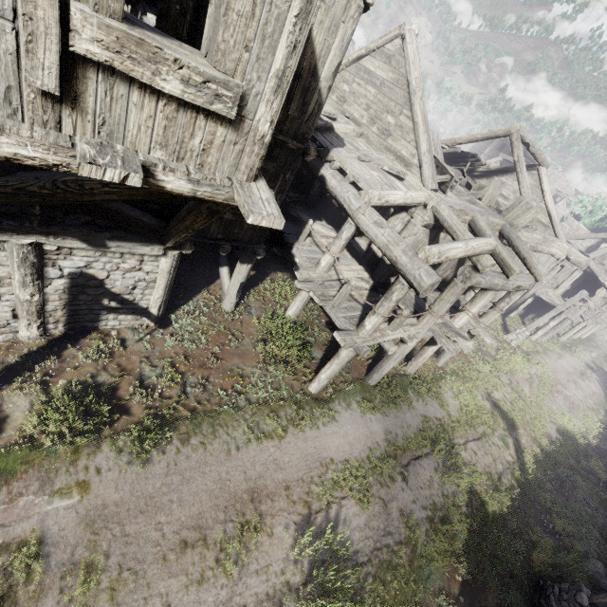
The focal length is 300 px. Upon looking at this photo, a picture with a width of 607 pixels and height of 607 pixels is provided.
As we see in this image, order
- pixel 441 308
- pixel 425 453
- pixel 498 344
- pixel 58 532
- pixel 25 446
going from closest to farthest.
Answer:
pixel 58 532
pixel 25 446
pixel 441 308
pixel 425 453
pixel 498 344

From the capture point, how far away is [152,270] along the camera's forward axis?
6910 millimetres

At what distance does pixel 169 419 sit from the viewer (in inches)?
273

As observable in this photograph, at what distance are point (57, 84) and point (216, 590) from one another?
7.34m

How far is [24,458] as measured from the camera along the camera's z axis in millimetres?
5406

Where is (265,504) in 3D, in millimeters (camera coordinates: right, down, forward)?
(-823, 4299, 6504)

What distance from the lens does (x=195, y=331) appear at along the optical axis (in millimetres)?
8727

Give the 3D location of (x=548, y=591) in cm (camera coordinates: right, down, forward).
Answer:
(648, 761, 802)

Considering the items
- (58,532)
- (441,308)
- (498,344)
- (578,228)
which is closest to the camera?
(58,532)

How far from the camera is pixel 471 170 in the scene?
68.8 ft

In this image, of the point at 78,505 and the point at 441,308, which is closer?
the point at 78,505

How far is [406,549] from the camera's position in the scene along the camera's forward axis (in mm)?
7207

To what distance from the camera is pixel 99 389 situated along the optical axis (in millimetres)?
6711

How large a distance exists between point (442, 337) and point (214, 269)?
25.9 ft

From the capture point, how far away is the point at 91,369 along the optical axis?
6.83 meters

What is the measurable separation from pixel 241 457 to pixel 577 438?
57.1ft

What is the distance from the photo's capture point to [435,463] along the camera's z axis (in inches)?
371

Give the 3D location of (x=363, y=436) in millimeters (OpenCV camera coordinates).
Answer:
(1733, 3835, 8734)

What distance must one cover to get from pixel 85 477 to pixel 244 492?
2990 mm

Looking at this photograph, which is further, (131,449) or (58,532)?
(131,449)

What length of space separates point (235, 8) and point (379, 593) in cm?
964

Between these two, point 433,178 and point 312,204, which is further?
point 312,204

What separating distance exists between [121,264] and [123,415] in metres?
3.28
